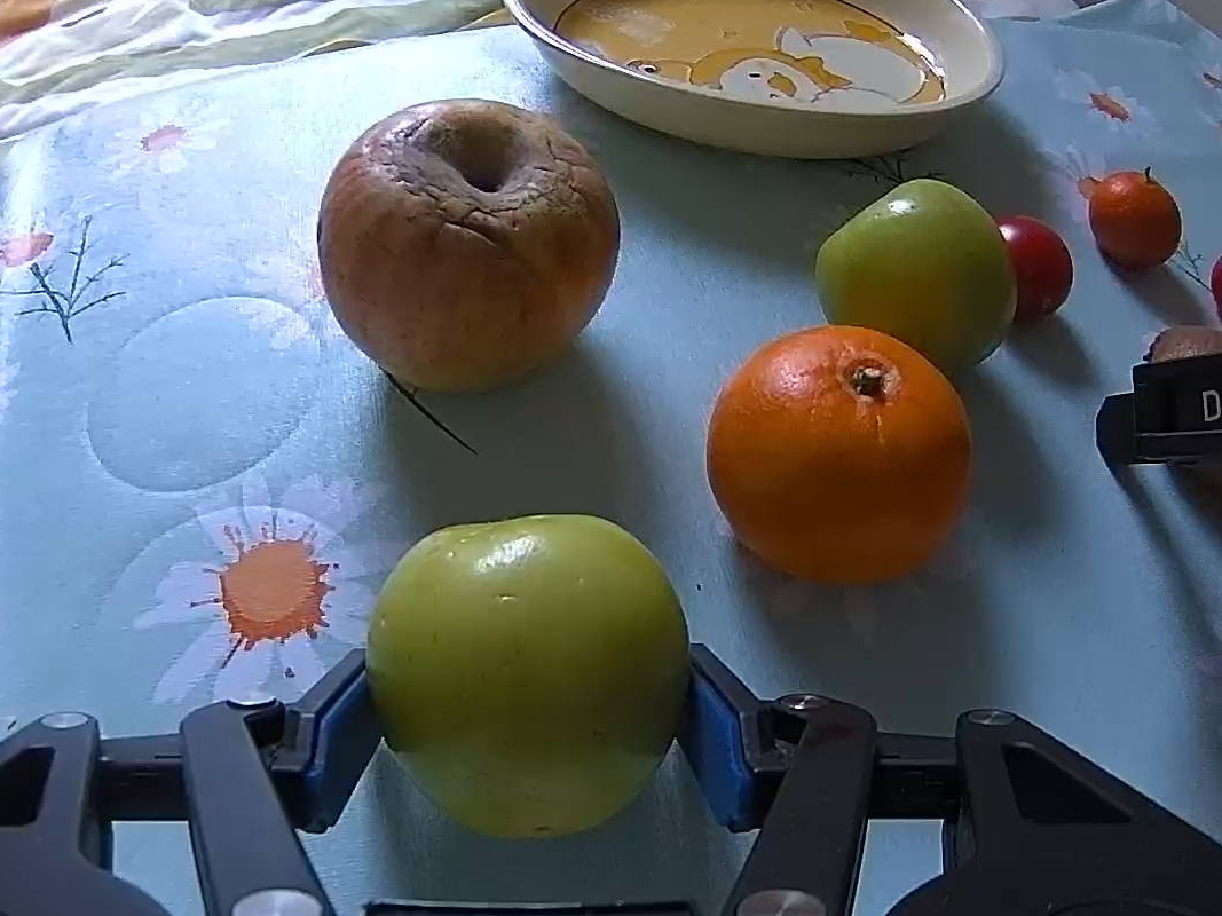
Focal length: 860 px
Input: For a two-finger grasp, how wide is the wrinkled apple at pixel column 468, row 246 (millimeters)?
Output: ~69 mm
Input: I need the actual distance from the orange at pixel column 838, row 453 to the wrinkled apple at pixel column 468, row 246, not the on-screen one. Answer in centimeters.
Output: ~8.5 cm
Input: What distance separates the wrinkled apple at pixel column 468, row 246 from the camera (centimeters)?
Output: ~17.3 cm
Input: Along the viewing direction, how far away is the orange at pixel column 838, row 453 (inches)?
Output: ~6.2 in
